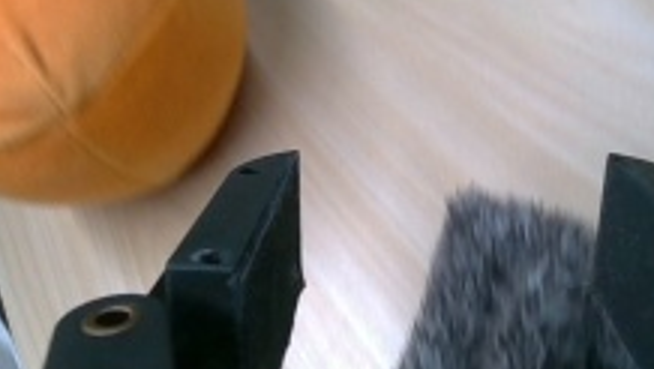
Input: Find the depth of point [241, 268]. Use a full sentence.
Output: From the lens, point [241, 268] is about 7.3cm away.
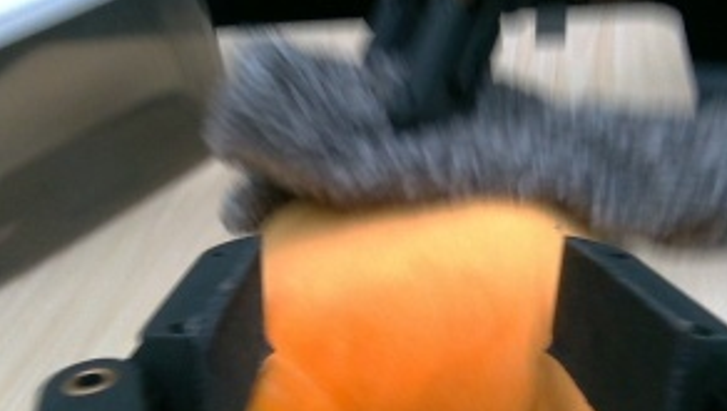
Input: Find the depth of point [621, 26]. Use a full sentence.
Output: From the lens, point [621, 26] is about 38.7cm away.
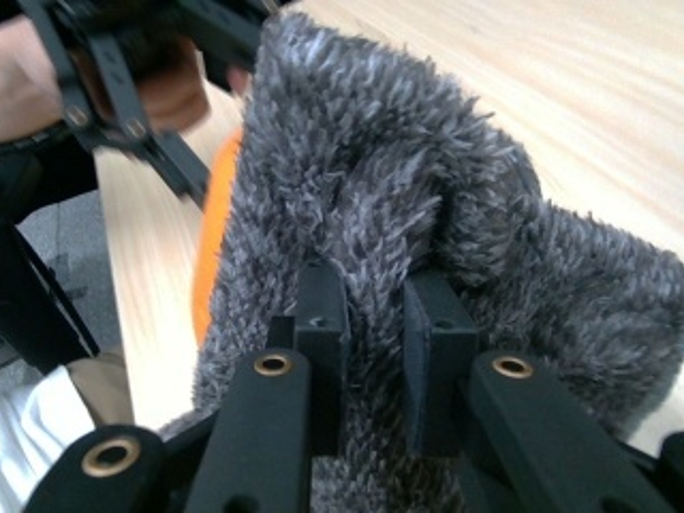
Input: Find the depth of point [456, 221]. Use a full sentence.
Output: From the lens, point [456, 221] is about 8.9cm away.
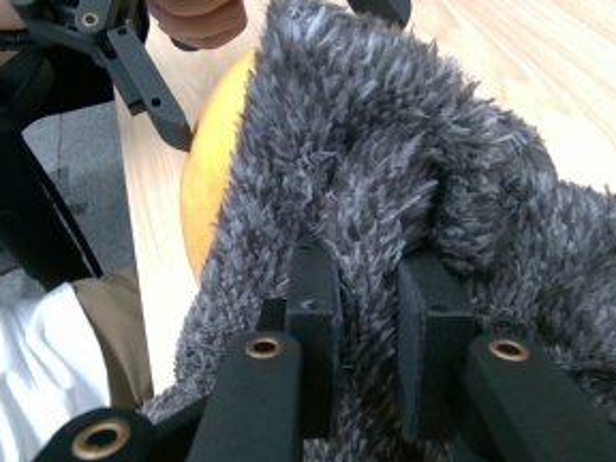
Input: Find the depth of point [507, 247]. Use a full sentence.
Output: From the lens, point [507, 247] is about 9.3cm away.
